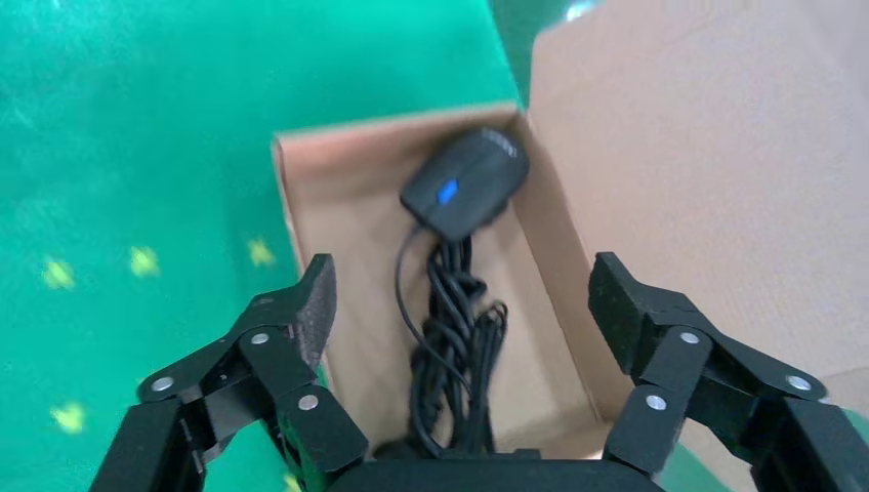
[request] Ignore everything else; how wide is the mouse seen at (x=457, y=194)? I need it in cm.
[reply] 6.2 centimetres
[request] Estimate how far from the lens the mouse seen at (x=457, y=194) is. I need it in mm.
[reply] 310 millimetres
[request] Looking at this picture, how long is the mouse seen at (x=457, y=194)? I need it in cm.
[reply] 8.8 centimetres
